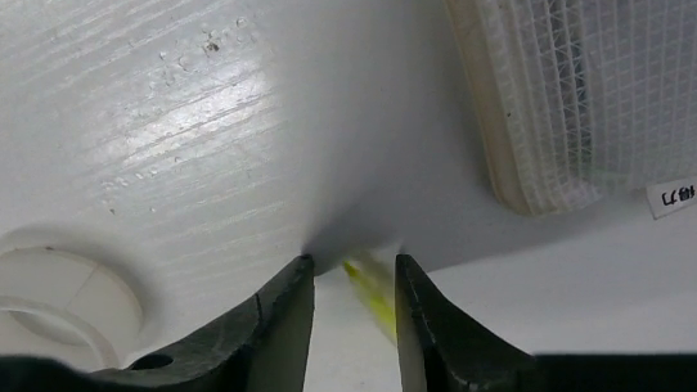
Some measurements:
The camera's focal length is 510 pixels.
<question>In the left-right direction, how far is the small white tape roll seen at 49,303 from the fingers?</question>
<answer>0.081 m to the left</answer>
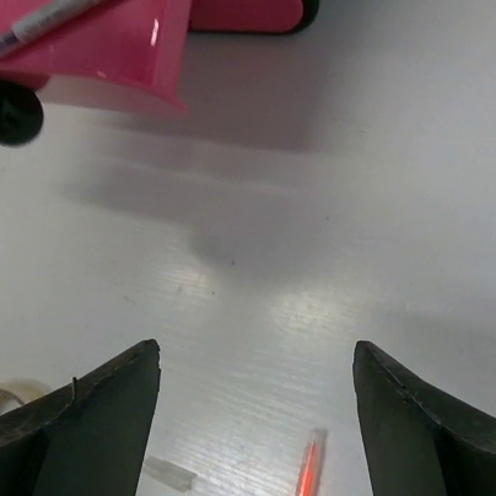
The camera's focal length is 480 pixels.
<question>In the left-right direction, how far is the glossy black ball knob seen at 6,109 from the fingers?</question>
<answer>0.116 m to the left</answer>
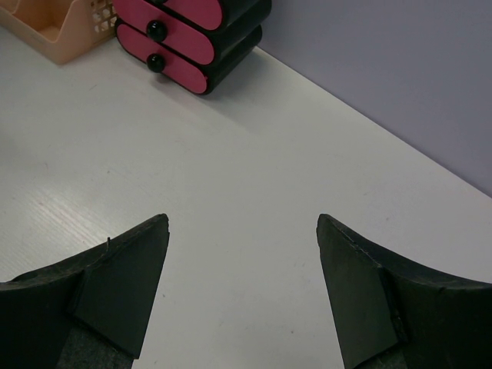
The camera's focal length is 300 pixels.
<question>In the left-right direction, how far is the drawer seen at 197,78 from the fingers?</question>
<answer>0.086 m to the left</answer>
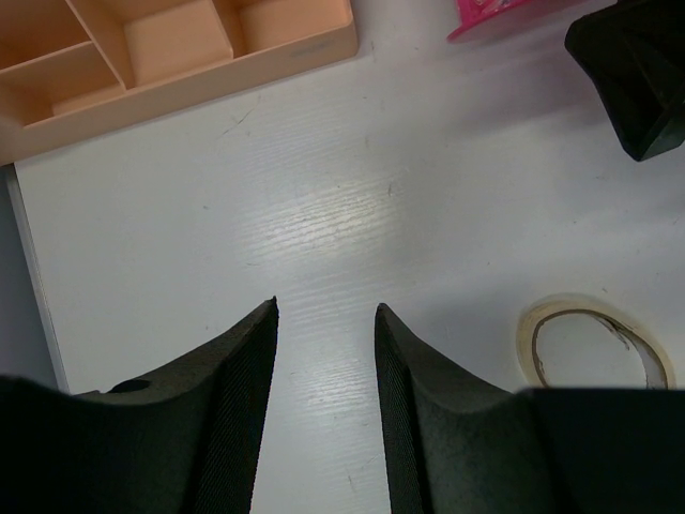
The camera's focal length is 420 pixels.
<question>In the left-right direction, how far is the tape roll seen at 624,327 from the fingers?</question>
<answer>0.199 m to the right</answer>
